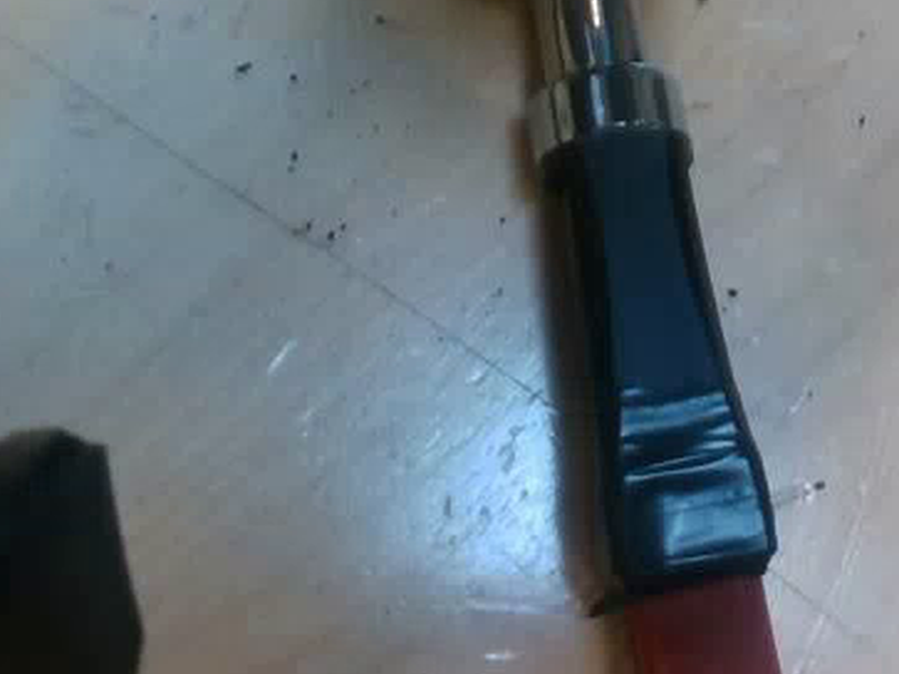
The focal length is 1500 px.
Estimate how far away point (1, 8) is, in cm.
25.3
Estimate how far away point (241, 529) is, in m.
0.24
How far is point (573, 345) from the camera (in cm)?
25.4
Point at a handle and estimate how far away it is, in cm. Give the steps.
Pixel: (682, 484)
Endpoints: (620, 129), (699, 576)
Span in the image = √((699 − 620)² + (576 − 129)²) = 454 px
Real span ≈ 7.1 cm
Distance = focal length × real span / span in the image = 1500 × 7.1 / 454 = 23.5 cm
